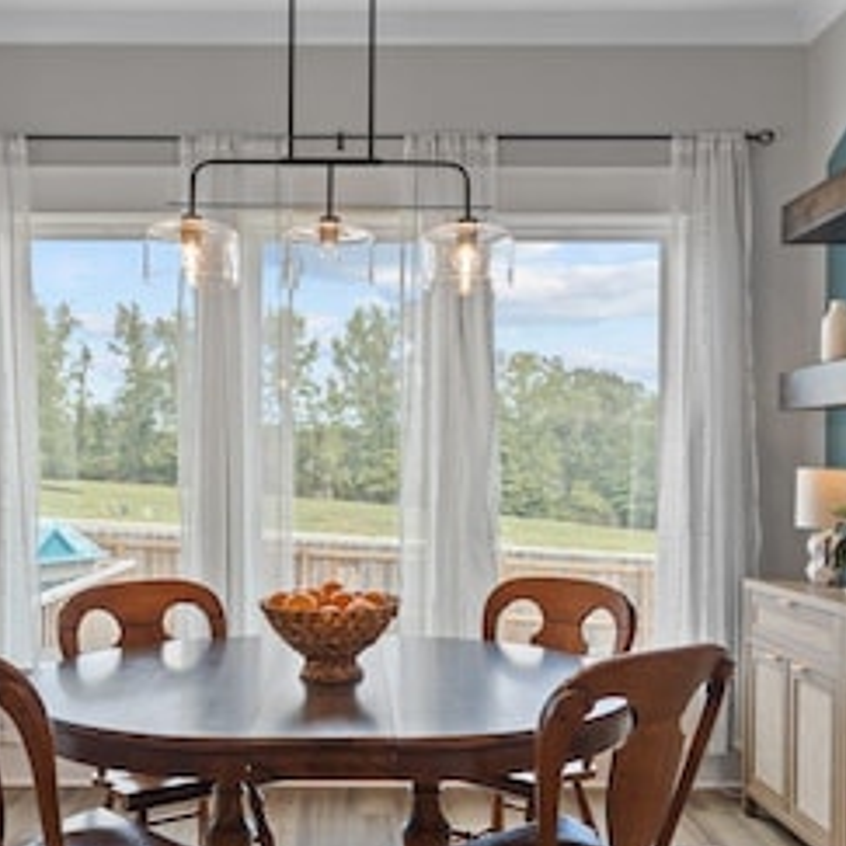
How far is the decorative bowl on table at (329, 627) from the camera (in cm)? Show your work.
Edges: (260, 607), (399, 607)
Physical span ≈ 32.5 cm
Span in the image = 399 - 260 = 139 px
Focal length ≈ 1170 px
Depth = focal length · physical span / span in the image = 1170 · 32.5 / 139 = 273.6 cm
